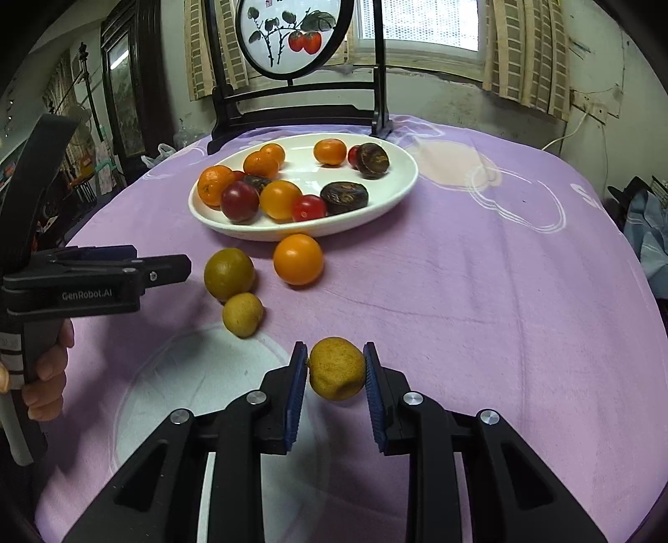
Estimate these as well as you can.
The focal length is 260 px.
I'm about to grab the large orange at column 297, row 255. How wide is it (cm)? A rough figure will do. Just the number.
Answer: 3
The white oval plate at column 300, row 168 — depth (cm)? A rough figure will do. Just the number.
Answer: 32
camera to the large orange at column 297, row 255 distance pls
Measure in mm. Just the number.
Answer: 167
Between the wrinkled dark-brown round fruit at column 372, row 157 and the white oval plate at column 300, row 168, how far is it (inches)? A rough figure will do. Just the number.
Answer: 4
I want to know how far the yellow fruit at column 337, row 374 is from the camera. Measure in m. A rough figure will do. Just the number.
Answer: 0.10
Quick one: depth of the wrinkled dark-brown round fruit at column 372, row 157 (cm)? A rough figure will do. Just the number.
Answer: 26
